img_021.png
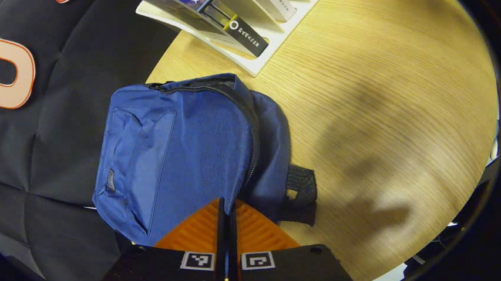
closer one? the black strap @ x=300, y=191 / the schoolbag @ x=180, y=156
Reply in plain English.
Between the black strap @ x=300, y=191 and the schoolbag @ x=180, y=156, the lens is nearest to the black strap.
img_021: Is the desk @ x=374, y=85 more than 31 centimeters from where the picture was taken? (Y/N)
N
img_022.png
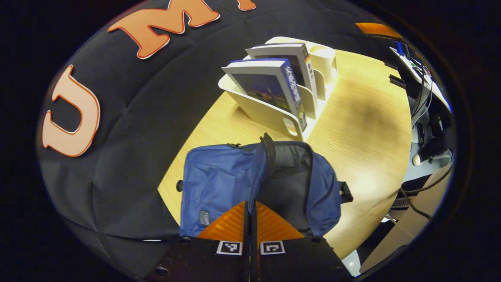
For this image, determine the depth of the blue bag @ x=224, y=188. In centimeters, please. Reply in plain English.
From where the picture was taken, the blue bag @ x=224, y=188 is about 31.9 centimeters away.
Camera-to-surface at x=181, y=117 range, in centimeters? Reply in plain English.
The estimated depth of the surface at x=181, y=117 from the camera is 51.8 centimeters.
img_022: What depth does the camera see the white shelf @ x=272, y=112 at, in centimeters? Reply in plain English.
Measured from the camera, the white shelf @ x=272, y=112 is 30.2 centimeters away.
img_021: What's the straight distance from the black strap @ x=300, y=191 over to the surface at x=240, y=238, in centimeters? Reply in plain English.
The Euclidean distance from the black strap @ x=300, y=191 to the surface at x=240, y=238 measures 10.6 centimeters.
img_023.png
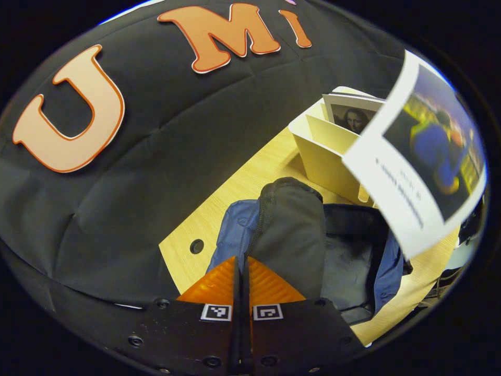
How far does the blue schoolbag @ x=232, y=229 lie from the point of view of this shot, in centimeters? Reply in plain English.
Along the camera's viewing axis, the blue schoolbag @ x=232, y=229 is 35.3 centimeters out.
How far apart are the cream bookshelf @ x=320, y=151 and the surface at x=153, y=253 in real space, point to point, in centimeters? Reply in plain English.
Straight-line distance, the cream bookshelf @ x=320, y=151 to the surface at x=153, y=253: 66.8 centimeters.
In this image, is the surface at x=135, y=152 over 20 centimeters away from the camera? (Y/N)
Y
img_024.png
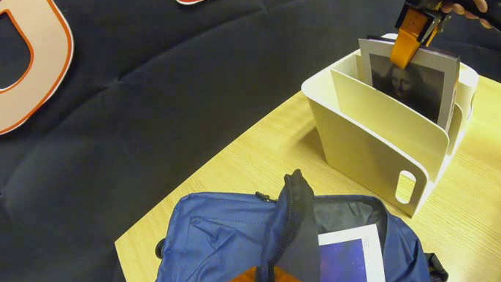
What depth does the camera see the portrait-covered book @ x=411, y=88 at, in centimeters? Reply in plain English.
As far as I can tell, the portrait-covered book @ x=411, y=88 is 29.2 centimeters from the camera.
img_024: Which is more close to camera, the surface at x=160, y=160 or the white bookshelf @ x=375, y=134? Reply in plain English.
Between the surface at x=160, y=160 and the white bookshelf @ x=375, y=134, the one more in the foreground is the white bookshelf @ x=375, y=134.
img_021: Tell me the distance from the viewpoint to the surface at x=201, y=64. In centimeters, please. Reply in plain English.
In camera coordinates, the surface at x=201, y=64 has a depth of 38.2 centimeters.
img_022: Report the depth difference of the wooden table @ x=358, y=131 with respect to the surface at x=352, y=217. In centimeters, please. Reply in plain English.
With the surface at x=352, y=217 set to zero depth, the wooden table @ x=358, y=131 sits at 8.4 centimeters.
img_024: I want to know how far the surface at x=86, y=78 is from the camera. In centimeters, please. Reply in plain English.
Along the camera's viewing axis, the surface at x=86, y=78 is 30.3 centimeters out.
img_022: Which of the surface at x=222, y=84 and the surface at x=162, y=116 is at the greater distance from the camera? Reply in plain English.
Out of the surface at x=222, y=84 and the surface at x=162, y=116, the one further from the camera is the surface at x=162, y=116.
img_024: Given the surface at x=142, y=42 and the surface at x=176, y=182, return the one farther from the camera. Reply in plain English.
Between the surface at x=142, y=42 and the surface at x=176, y=182, the one lying at greater depth is the surface at x=176, y=182.
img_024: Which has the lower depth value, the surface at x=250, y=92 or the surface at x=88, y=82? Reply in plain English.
Between the surface at x=250, y=92 and the surface at x=88, y=82, the one closer to the camera is the surface at x=88, y=82.
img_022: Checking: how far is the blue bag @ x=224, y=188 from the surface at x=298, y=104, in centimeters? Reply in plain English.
Taking depth into account, the blue bag @ x=224, y=188 and the surface at x=298, y=104 are 28.1 centimeters apart.
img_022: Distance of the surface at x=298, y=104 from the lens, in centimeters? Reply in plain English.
The surface at x=298, y=104 sits 28.5 centimeters from the camera.
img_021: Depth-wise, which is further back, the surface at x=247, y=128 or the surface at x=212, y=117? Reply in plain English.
Of the surface at x=247, y=128 and the surface at x=212, y=117, the one farther from the camera is the surface at x=212, y=117.
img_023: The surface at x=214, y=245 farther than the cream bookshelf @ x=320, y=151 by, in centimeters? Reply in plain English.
The distance from the camera to the surface at x=214, y=245 exceeds that to the cream bookshelf @ x=320, y=151 by 14.8 centimeters.
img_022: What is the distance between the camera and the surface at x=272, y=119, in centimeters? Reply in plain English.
The range from the camera to the surface at x=272, y=119 is 34.9 centimeters.
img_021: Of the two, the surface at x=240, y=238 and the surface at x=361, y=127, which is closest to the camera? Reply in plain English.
Comparing the surface at x=240, y=238 and the surface at x=361, y=127, the smaller distance from the camera belongs to the surface at x=240, y=238.
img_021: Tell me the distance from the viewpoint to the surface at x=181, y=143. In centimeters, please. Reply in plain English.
The surface at x=181, y=143 appears at a camera distance of 21.7 centimeters.
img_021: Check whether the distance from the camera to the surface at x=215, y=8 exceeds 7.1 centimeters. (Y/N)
Y
